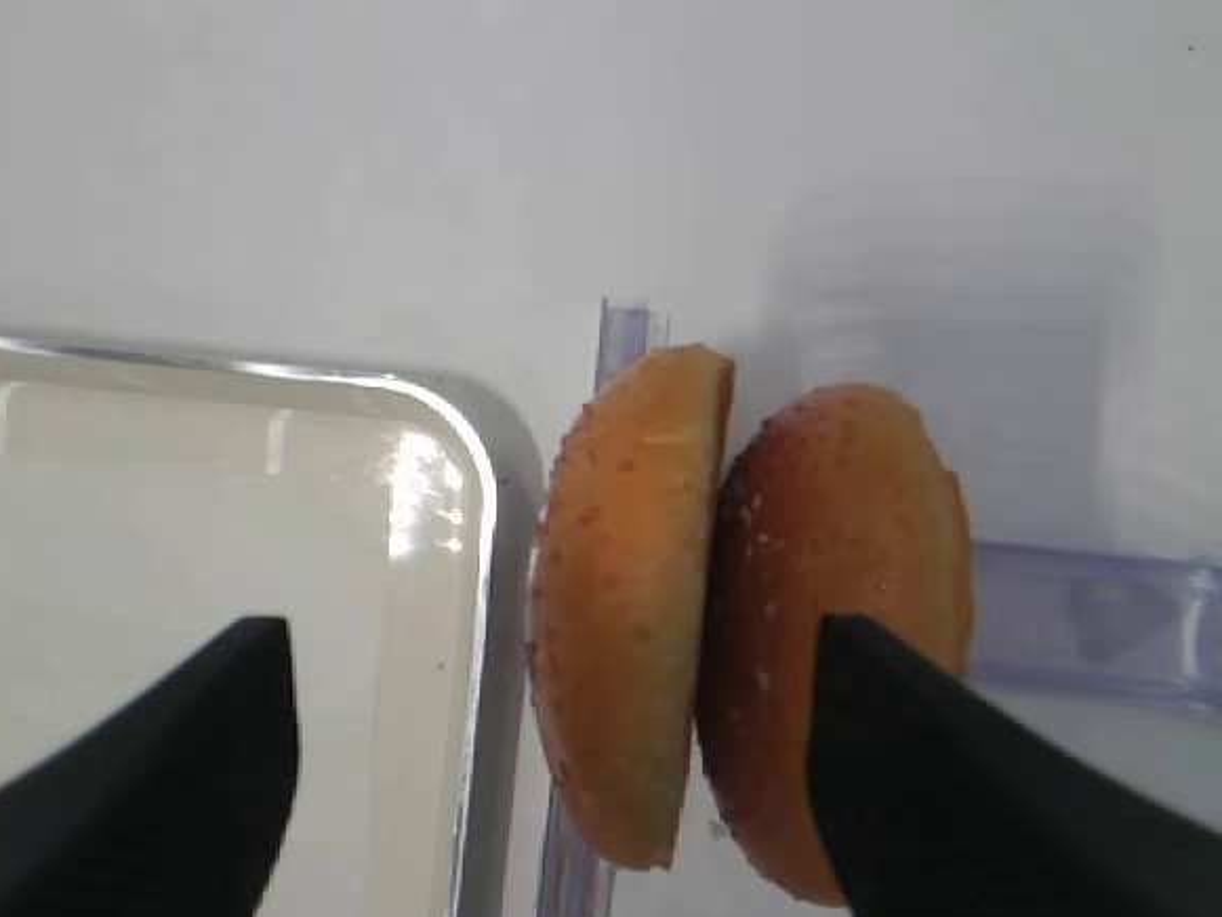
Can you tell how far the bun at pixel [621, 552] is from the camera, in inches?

5.9in

